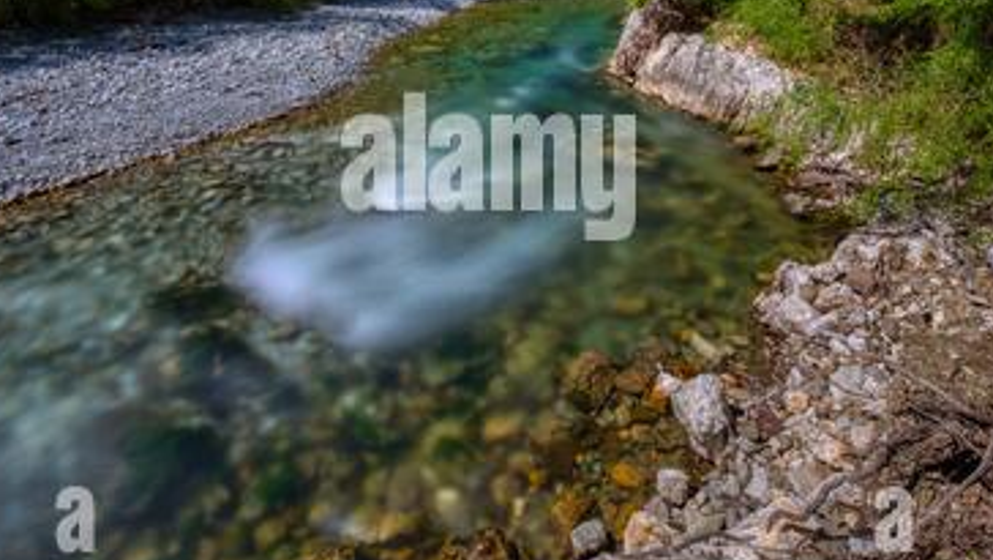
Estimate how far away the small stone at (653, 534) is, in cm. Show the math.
Opposite edges: (623, 532), (676, 532)
Real span ≈ 29.1 cm
Apparent span = 676 − 623 = 53 px
Focal length ≈ 650 px
Distance = focal length × real span ÷ apparent span = 650 × 29.1 ÷ 53 = 356.9 cm
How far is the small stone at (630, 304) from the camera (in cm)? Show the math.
Opposite edges: (611, 305), (649, 305)
Real span ≈ 34.5 cm
Apparent span = 649 − 611 = 38 px
Distance = focal length × real span ÷ apparent span = 650 × 34.5 ÷ 38 = 590.1 cm
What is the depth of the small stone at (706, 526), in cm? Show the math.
Opposite edges: (683, 535), (725, 526)
Real span ≈ 23.5 cm
Apparent span = √((725 − 683)² + (535 − 526)²) = 43 px
Distance = focal length × real span ÷ apparent span = 650 × 23.5 ÷ 43 = 355.2 cm
